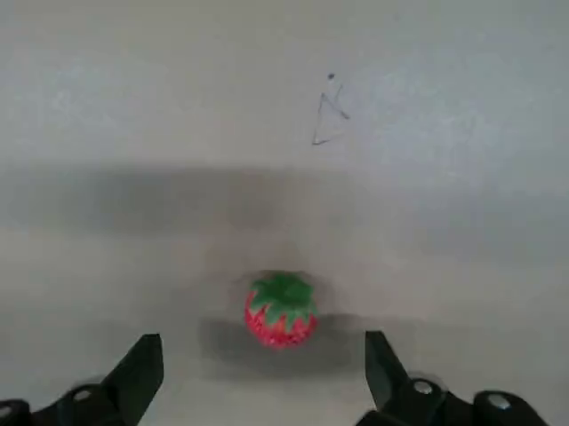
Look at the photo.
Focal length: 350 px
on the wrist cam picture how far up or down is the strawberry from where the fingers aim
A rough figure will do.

up: 16 mm

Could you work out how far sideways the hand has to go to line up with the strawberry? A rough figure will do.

right: 6 mm

